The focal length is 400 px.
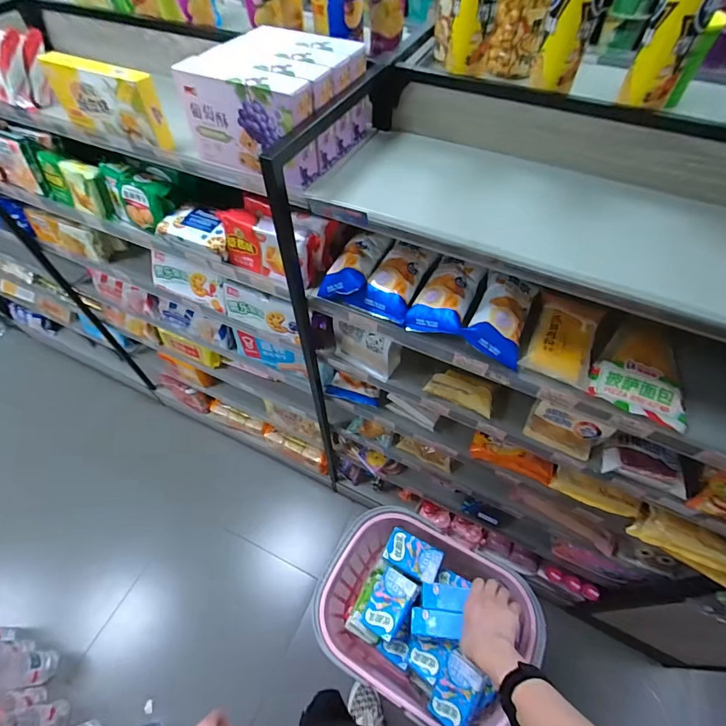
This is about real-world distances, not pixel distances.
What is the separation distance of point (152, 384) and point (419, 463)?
1.313m

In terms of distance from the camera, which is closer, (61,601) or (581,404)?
(581,404)

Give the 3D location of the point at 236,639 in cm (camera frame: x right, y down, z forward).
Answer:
(-55.5, 121.1, 175.1)

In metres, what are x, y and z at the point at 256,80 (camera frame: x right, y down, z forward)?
(-0.143, -0.379, 0.536)

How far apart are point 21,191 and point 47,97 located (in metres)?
0.277

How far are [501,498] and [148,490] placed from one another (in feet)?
5.168

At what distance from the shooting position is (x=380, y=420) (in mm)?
996

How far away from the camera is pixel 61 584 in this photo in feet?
5.313

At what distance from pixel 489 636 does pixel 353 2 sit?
107.0cm

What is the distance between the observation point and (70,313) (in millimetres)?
1675

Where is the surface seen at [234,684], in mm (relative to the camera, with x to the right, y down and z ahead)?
(-537, 1346, 1672)

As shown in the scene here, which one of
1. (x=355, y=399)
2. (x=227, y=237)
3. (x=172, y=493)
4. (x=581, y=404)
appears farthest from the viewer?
(x=172, y=493)

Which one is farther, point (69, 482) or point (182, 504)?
point (182, 504)

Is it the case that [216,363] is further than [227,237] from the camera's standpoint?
Yes

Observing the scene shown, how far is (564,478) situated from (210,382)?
3.899 ft

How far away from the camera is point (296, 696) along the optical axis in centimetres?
159.1

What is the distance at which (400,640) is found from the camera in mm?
806

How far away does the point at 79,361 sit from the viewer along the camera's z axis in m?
2.033

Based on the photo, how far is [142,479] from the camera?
1830mm

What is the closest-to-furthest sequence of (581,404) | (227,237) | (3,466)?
1. (581,404)
2. (227,237)
3. (3,466)

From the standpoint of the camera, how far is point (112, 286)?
1.181 meters

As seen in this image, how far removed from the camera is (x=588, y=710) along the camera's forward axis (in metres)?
1.730

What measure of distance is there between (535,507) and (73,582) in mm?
1815
